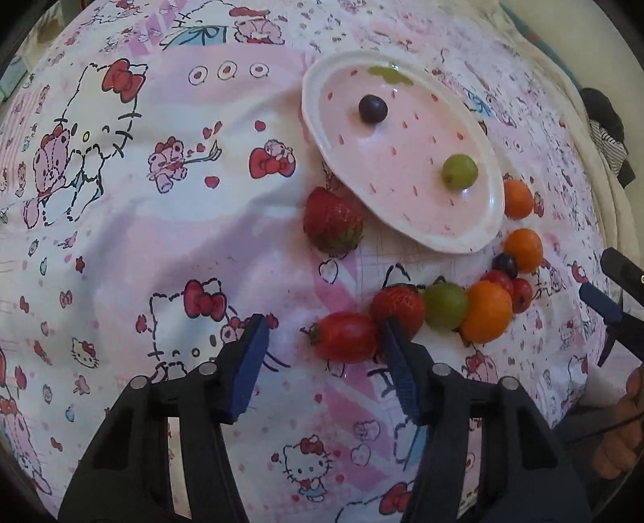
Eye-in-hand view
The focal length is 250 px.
Q1. camera to the surface at (x=154, y=120) distance pls
Give it in cm. A rough figure will do.
A1. 11

Q2. How far back from the lens is the surface at (x=521, y=263), in cm? A rough figure will do.
A2. 17

Q3. What distance separates the surface at (x=420, y=251) from the camera, in cm? A rough figure will do.
A3. 16

Q4. Depth to the surface at (x=353, y=157), please. Give it in cm. A rough figure will do.
A4. 16

Q5. Could you figure out which of the surface at (x=319, y=189) and the surface at (x=213, y=382) is farther away?
A5. surface at (x=319, y=189)

Q6. Has the surface at (x=290, y=191) got more than 7 centimetres of space between it and the camera? (Y/N)
A6. Y

